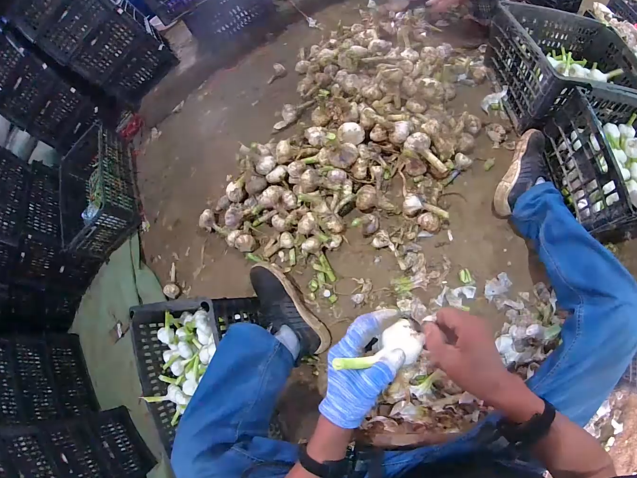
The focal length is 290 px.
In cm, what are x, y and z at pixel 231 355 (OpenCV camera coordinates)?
(-17.0, 21.0, 49.5)

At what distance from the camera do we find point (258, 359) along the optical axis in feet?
1.676

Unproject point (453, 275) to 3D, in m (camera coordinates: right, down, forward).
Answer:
(0.305, 0.083, 0.610)

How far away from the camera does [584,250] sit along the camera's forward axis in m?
0.344

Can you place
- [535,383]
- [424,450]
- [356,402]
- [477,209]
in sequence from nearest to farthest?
[356,402]
[535,383]
[424,450]
[477,209]

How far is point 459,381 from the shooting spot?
27.2 centimetres

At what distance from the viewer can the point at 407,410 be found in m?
0.577

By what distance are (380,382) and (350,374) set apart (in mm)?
36

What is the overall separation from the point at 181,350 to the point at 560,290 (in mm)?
834

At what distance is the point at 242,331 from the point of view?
1.835ft

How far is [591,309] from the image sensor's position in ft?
0.972

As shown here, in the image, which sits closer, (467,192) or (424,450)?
(424,450)

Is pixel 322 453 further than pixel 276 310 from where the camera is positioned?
No

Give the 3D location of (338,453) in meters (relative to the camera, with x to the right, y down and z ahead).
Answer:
(0.011, 0.261, 0.286)

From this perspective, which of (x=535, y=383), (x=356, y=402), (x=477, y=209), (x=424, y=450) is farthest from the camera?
(x=477, y=209)

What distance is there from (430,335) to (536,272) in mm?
466

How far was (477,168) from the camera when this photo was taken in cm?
66.0

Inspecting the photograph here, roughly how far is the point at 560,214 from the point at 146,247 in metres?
1.217

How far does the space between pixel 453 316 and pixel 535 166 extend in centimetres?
49.4

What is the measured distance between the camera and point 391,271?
2.200 ft

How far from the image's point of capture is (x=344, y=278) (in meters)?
0.695

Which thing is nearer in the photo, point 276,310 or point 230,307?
point 230,307

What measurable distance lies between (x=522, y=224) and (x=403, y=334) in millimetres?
438
